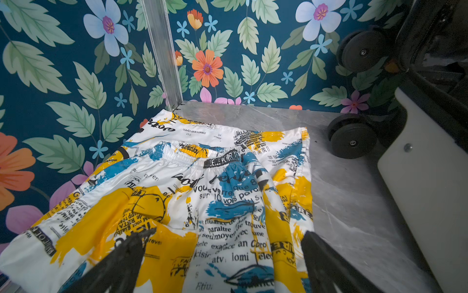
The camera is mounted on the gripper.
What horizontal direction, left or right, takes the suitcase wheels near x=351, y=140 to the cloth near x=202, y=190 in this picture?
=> Left
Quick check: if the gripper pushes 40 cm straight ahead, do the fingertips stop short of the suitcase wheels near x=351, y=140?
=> No
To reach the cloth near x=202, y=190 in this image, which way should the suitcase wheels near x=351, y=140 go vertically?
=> Down
